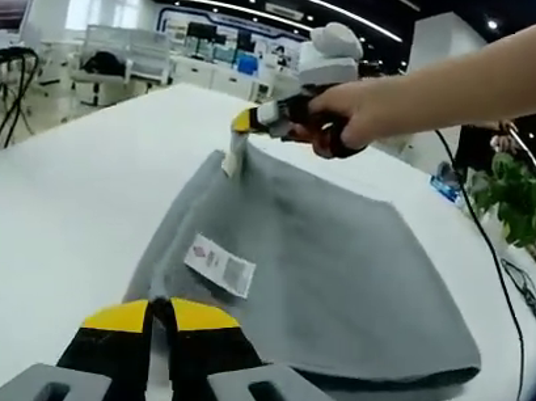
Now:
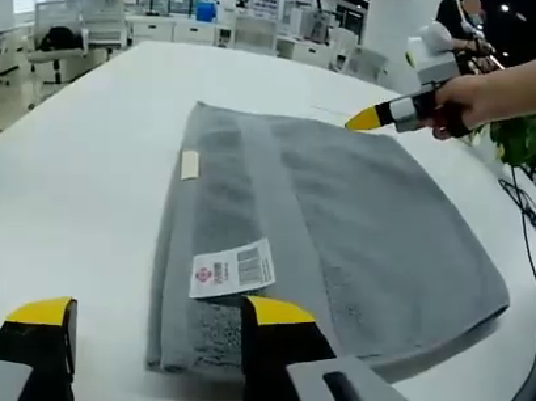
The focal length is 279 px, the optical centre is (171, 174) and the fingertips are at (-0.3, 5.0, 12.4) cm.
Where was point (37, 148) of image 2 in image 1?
[65, 154]
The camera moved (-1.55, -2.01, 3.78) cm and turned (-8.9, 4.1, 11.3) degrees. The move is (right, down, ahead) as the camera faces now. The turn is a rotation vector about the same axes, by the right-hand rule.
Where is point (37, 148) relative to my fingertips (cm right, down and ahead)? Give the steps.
Match in image 1: (65, 154)
Lens distortion: too large to triangulate
Depth ≈ 27.8 cm
Right of the camera ≈ -14.6 cm
Down from the camera ≈ -2.8 cm
From the fingertips = (right, down, depth) − fingertips = (-14.6, -2.8, 27.8) − (-0.3, 5.0, 12.4) = (-14.3, -7.8, 15.4) cm
Between the fingers? no
